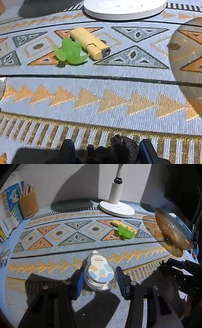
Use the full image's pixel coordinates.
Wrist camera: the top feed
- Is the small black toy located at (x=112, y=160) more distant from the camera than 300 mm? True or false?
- False
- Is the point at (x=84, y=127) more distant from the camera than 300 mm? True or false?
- False
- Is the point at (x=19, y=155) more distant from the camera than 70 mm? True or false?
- True
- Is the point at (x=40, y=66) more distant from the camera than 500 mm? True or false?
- False
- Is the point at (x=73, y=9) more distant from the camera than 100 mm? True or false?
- True
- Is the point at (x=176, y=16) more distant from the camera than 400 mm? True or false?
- False
